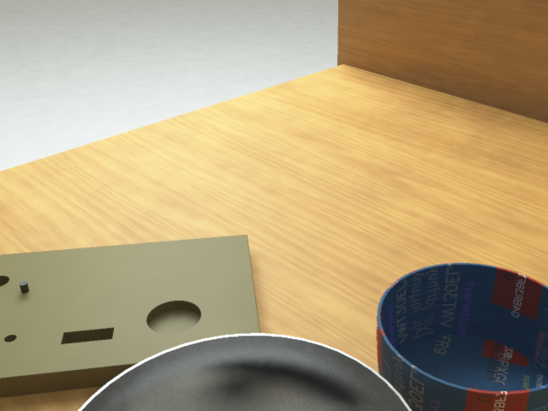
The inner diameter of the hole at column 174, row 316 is 3.5 cm.
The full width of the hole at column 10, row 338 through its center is 0.7 cm.
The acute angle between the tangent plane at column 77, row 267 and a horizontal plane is 0 deg.
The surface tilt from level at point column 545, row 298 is 89 deg.
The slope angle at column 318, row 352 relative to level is 86 deg.
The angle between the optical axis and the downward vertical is 61 deg.
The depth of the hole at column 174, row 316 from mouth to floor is 0.8 cm.
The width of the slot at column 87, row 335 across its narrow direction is 1.2 cm.
